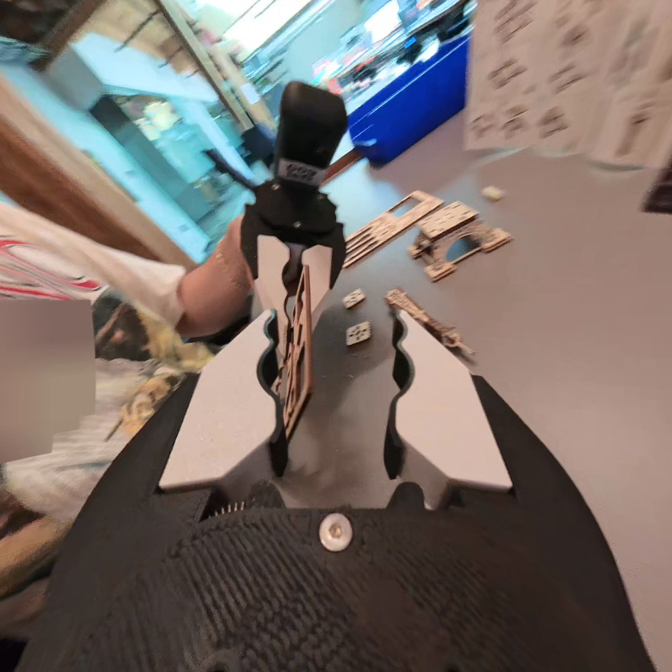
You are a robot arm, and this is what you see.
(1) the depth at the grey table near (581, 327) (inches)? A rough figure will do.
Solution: 8 inches
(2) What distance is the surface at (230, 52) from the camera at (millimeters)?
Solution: 4637 millimeters
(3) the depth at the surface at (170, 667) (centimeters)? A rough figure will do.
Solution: 4 centimeters
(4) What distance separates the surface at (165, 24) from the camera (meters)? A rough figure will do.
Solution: 4.25 meters
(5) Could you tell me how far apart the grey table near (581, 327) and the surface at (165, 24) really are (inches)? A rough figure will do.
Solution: 267 inches
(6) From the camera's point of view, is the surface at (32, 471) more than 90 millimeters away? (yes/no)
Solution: Yes
